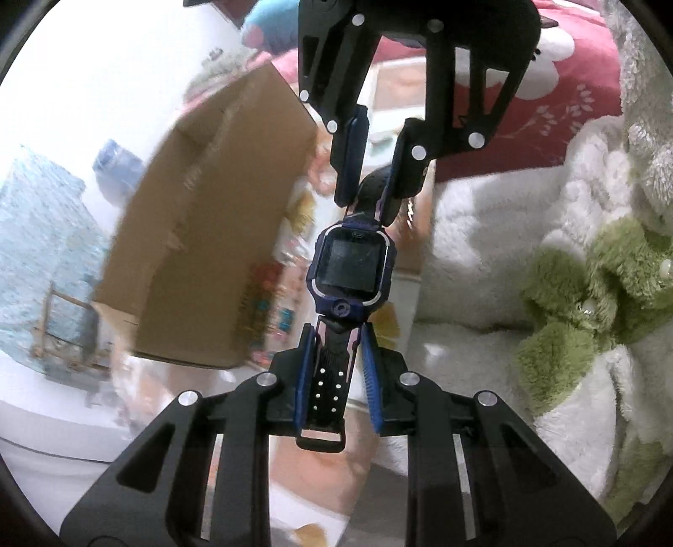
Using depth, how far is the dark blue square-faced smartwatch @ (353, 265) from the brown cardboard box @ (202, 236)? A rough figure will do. about 147 millimetres
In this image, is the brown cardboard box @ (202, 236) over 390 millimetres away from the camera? no
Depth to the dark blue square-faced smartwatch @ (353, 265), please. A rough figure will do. about 124 millimetres
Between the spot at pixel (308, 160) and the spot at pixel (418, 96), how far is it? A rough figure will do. about 149 millimetres
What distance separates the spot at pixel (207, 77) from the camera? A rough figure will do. about 554 millimetres
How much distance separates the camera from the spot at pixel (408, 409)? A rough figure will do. about 70 millimetres
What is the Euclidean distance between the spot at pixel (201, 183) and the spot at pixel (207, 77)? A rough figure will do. about 690 millimetres
